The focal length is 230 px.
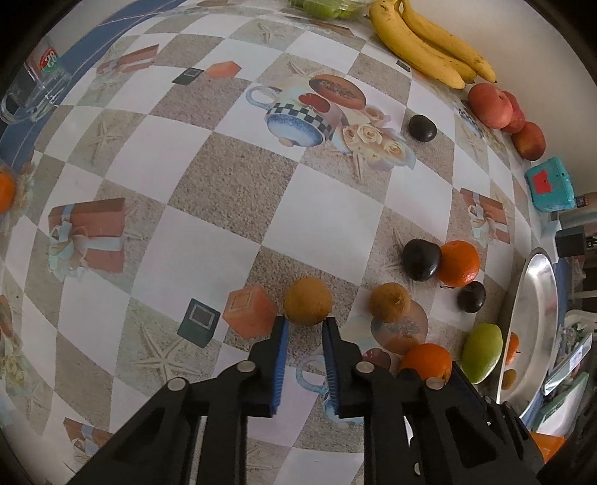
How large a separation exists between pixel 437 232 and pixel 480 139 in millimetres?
184

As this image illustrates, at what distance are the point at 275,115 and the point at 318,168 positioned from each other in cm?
5.5

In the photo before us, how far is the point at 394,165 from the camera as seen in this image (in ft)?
0.521

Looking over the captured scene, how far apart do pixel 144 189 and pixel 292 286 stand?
4.54 inches

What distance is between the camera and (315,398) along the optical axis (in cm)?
12.8

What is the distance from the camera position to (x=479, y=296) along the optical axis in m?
0.144

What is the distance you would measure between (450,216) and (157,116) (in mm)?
255

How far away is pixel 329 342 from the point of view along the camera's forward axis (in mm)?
103

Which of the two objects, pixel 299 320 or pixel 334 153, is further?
pixel 334 153

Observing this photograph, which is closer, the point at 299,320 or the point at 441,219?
the point at 299,320

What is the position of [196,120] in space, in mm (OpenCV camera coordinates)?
(-77, -104, 130)

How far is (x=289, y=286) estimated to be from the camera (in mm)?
133

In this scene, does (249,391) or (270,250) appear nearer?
(249,391)

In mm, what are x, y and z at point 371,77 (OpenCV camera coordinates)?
(68, -184, 166)

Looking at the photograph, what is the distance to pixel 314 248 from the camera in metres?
0.139

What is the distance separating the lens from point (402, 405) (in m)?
0.061

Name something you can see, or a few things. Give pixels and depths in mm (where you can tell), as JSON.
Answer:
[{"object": "small brown fruit", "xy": [308, 301], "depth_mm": 115}, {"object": "glass mug", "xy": [29, 93]}]

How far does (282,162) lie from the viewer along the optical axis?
0.460 ft
